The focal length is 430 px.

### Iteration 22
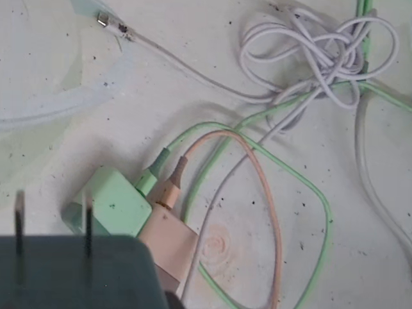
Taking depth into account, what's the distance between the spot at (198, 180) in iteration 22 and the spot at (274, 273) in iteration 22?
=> Around 9.9 cm, point to point.

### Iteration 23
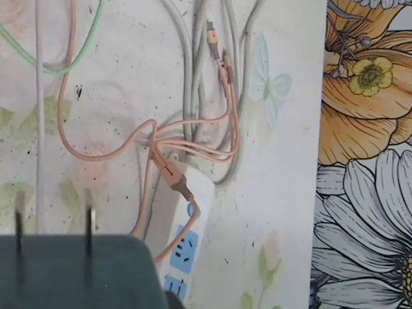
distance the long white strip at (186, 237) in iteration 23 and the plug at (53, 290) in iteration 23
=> Best guess: 35.5 cm.
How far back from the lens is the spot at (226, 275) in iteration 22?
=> 37.0 cm or so.
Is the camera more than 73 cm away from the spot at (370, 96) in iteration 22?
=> no
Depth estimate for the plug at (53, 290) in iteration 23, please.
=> Depth: 7.9 cm.
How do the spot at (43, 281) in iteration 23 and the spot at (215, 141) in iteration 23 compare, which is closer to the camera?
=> The spot at (43, 281) in iteration 23 is nearer.
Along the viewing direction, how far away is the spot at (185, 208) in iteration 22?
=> Roughly 34.4 cm from the viewpoint.
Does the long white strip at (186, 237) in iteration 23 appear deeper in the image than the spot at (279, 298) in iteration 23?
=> no
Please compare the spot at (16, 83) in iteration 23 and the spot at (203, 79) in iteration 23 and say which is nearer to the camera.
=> The closer one is the spot at (16, 83) in iteration 23.
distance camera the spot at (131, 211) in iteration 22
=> Roughly 28.8 cm.
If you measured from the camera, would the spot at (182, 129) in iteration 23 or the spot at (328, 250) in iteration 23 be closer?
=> Closer: the spot at (182, 129) in iteration 23
